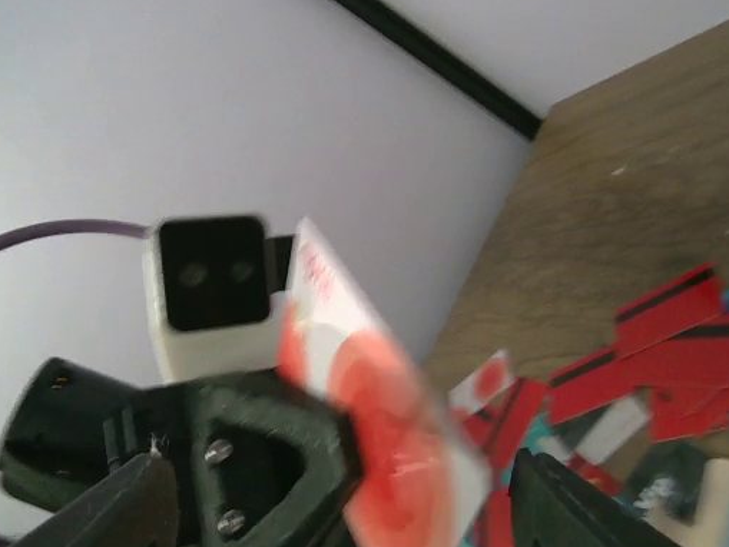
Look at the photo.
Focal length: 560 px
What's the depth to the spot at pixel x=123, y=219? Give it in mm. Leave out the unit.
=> 692
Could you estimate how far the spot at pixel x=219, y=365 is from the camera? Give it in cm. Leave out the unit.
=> 20.6
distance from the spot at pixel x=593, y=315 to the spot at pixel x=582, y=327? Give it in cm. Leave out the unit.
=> 1.4
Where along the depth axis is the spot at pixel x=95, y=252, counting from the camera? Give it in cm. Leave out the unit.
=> 67.5
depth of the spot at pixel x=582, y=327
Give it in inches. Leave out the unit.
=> 20.3
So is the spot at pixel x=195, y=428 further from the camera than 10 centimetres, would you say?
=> yes
